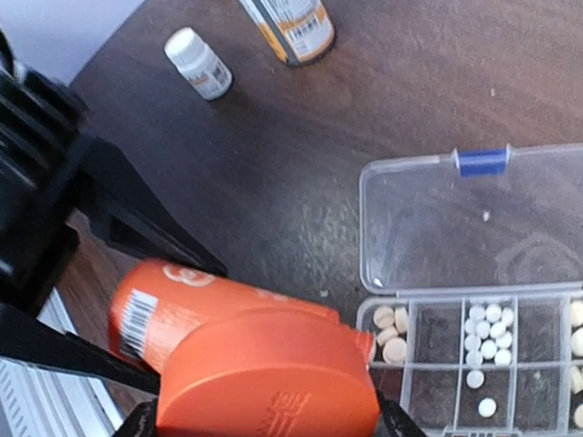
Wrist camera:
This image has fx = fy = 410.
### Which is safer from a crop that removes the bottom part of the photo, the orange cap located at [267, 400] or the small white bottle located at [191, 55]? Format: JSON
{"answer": "the small white bottle"}

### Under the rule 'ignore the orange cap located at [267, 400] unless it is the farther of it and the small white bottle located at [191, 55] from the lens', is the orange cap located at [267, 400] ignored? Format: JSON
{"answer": "yes"}

